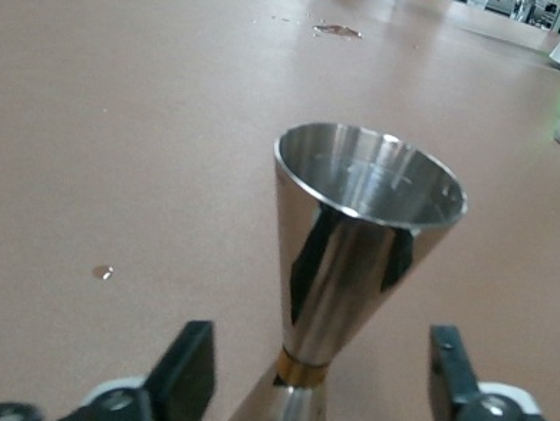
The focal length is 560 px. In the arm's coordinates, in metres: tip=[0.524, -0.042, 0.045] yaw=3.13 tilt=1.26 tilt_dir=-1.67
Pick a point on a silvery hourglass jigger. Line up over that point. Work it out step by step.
Silvery hourglass jigger: pixel (339, 279)
Where the gripper would land: (318, 373)
Gap right in the image ≈ -0.006 m (measured in the arm's xy plane; from this camera angle, the point appears right of the landing spot)
Gap up in the image ≈ -0.019 m (measured in the arm's xy plane; from this camera angle, the point appears above the landing spot)
Image right, in the arm's axes = (cos(yaw), sin(yaw)) = (cos(3.13), sin(3.13)) = (-1.000, 0.012)
Image up, in the arm's axes = (-sin(yaw), cos(yaw)) = (-0.012, -1.000)
Move = gap right × image right + gap up × image up = -0.006 × (-1.000, 0.012) + (-0.019) × (-0.012, -1.000) = (0.006, 0.019) m
Goal = tip + move = (0.524, -0.042) + (0.006, 0.019) = (0.530, -0.023) m
Length of the move = √(0.006² + 0.019²) = 0.01992 m
Lined up already (within 0.02 m)? 0.01992 < 0.02, so yes
